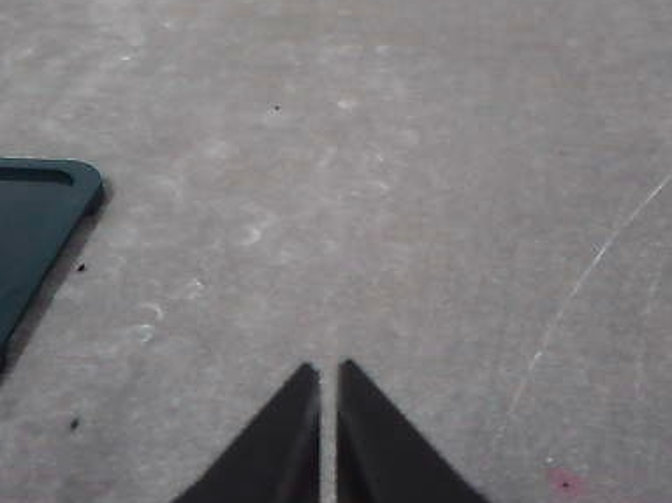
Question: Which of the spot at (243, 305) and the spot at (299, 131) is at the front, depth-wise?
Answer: It's the spot at (243, 305).

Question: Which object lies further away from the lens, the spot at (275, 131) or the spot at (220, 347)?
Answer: The spot at (275, 131) is deeper.

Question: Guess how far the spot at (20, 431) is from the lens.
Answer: 26.4 cm, roughly.

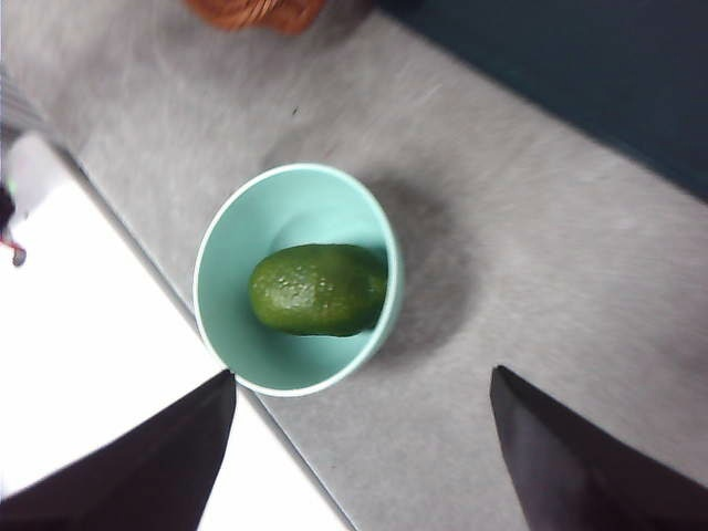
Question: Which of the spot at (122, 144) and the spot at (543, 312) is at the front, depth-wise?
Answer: It's the spot at (543, 312).

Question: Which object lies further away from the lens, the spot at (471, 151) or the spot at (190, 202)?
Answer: The spot at (190, 202) is deeper.

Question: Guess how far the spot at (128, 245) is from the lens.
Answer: 38.7 cm, roughly.

